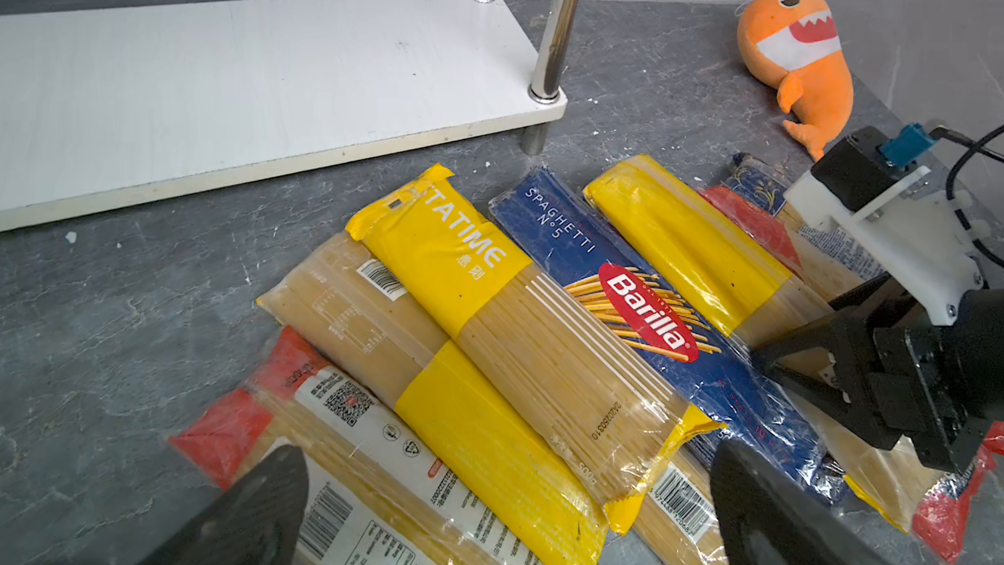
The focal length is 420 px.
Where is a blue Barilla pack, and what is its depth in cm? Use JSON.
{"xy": [580, 250], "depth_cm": 30.8}
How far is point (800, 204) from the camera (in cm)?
23.6
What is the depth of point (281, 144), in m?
0.309
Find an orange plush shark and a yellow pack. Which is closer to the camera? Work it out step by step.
Orange plush shark: at (790, 46), depth ≈ 52.1 cm
Yellow pack: at (592, 398), depth ≈ 25.2 cm
Compare the depths: 25.2 < 52.1
Closer: yellow pack
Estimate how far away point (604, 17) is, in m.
0.612
